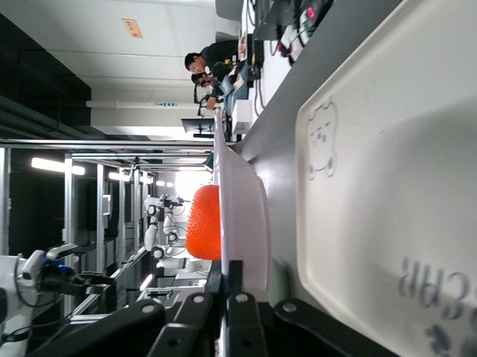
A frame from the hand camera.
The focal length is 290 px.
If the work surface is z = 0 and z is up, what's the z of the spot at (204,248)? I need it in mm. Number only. 150
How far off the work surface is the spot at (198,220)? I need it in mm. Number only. 155
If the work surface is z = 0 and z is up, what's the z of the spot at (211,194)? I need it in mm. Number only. 146
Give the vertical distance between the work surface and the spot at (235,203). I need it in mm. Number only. 130
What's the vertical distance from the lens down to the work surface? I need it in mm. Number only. 145
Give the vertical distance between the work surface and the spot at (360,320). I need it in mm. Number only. 0
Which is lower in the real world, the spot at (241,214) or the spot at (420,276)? spot at (420,276)
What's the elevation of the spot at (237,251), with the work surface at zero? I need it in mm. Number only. 129
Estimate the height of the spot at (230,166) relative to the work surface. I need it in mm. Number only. 134
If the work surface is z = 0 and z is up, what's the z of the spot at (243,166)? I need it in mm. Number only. 125
